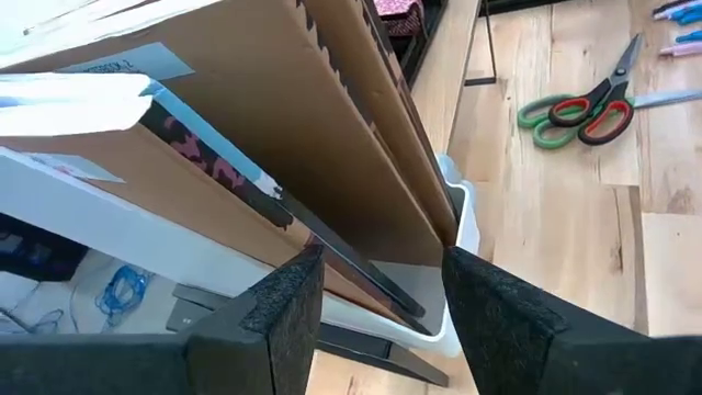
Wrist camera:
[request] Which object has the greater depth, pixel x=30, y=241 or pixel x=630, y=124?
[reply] Pixel x=30, y=241.
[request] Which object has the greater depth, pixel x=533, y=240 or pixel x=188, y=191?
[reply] Pixel x=533, y=240.
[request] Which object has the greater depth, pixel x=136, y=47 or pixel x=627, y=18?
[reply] Pixel x=627, y=18.
